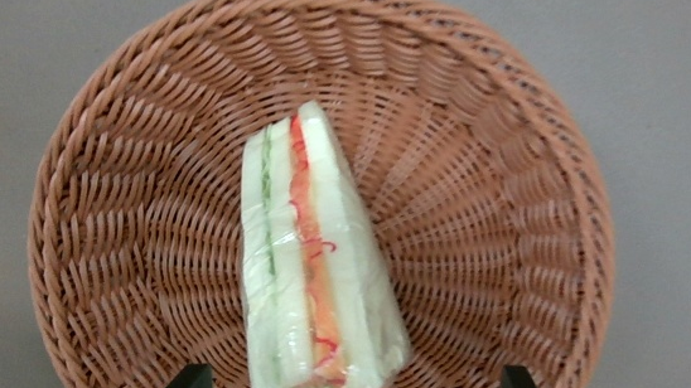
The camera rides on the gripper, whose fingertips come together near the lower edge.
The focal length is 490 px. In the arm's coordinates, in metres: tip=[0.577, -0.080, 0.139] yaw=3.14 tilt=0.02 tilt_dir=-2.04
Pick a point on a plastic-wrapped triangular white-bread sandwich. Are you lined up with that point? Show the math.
Plastic-wrapped triangular white-bread sandwich: at (312, 286)
Spot straight below the gripper: (363, 351)
Offset right in the picture ≈ -0.021 m
Offset up in the picture ≈ 0.020 m
Picture right, in the arm's axes = (cos(yaw), sin(yaw)) = (cos(3.14), sin(3.14)) = (-1.000, 0.002)
Picture up, in the arm's axes = (-sin(yaw), cos(yaw)) = (-0.002, -1.000)
Move = offset right * picture right + offset up * picture up = -0.021 * (-1.000, 0.002) + 0.020 * (-0.002, -1.000) = (0.021, -0.020) m
Target = tip + move = (0.577, -0.080) + (0.021, -0.020) = (0.598, -0.100) m
Length of the move = sqrt(0.021^2 + (-0.020)^2) = 0.029 m
Lined up (within 0.02 m)? 0.029 >= 0.02, so no
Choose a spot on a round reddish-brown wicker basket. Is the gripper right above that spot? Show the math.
Round reddish-brown wicker basket: at (520, 160)
Spot straight below the gripper: (363, 351)
Offset right in the picture ≈ 0.079 m
Offset up in the picture ≈ 0.065 m
Picture right, in the arm's axes = (cos(yaw), sin(yaw)) = (cos(3.14), sin(3.14)) = (-1.000, 0.002)
Picture up, in the arm's axes = (-sin(yaw), cos(yaw)) = (-0.002, -1.000)
Move = offset right * picture right + offset up * picture up = 0.079 * (-1.000, 0.002) + 0.065 * (-0.002, -1.000) = (-0.079, -0.065) m
Target = tip + move = (0.577, -0.080) + (-0.079, -0.065) = (0.498, -0.145) m
Length of the move = sqrt((-0.079)^2 + (-0.065)^2) = 0.102 m
Lined up (within 0.02 m)? 0.102 >= 0.02, so no
